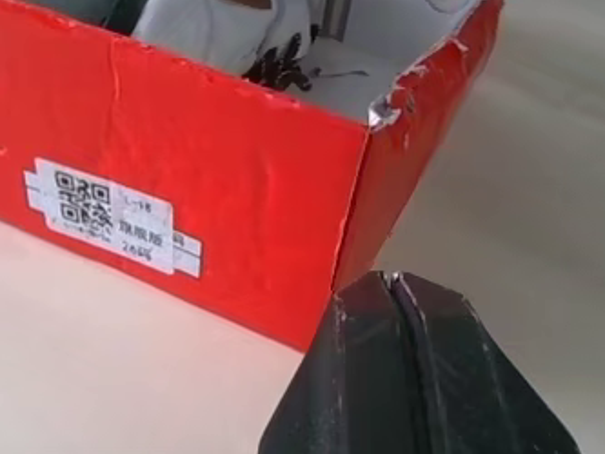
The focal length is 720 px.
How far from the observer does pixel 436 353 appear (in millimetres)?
72

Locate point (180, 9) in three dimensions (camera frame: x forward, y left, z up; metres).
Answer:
(0.246, 0.041, 0.073)

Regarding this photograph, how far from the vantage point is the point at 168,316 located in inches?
8.89

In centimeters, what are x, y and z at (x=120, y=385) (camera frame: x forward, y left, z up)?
(20.4, 5.2, -4.6)

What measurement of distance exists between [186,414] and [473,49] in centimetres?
14.6

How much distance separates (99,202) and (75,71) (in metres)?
0.042

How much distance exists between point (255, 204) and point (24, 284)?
0.084m

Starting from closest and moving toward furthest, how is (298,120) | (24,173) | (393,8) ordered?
(298,120), (24,173), (393,8)

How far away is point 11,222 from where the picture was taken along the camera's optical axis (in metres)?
0.241

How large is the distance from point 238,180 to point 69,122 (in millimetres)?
52

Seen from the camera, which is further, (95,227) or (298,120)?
(95,227)

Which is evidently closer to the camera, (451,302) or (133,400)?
(451,302)

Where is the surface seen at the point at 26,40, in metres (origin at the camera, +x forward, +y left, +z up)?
(0.194, 0.073, 0.049)

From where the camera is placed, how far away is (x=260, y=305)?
220mm

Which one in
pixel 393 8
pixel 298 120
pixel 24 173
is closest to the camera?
pixel 298 120

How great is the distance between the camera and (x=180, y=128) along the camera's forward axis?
19.1 cm

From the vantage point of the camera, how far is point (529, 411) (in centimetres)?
6.7

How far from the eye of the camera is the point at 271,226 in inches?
7.91

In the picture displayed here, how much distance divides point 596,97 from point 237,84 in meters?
0.251

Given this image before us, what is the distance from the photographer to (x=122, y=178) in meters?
0.210

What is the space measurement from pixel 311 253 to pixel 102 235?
0.227 feet

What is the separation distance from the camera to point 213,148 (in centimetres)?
19.1

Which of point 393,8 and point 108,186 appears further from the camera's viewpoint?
point 393,8
